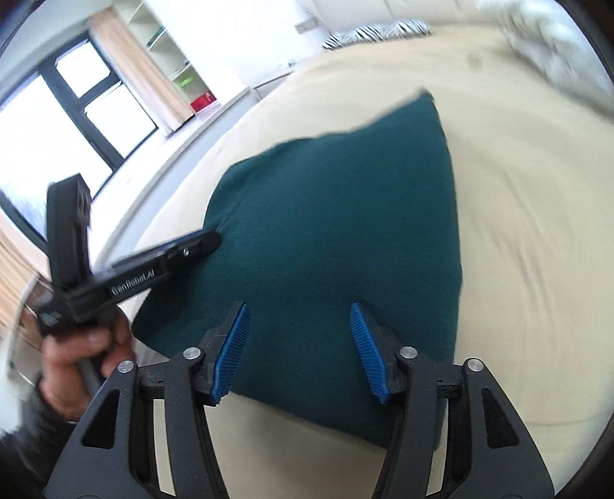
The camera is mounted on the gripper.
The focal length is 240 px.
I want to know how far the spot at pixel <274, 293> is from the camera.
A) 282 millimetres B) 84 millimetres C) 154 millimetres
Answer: C
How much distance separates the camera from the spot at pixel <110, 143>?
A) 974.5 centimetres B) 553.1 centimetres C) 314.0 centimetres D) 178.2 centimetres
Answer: D
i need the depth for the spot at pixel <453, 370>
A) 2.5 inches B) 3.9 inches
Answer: A
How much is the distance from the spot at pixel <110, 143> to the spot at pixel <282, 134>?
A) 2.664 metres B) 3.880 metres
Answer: A
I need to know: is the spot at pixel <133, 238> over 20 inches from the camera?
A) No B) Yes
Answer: B
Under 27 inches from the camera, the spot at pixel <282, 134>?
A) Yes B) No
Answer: A
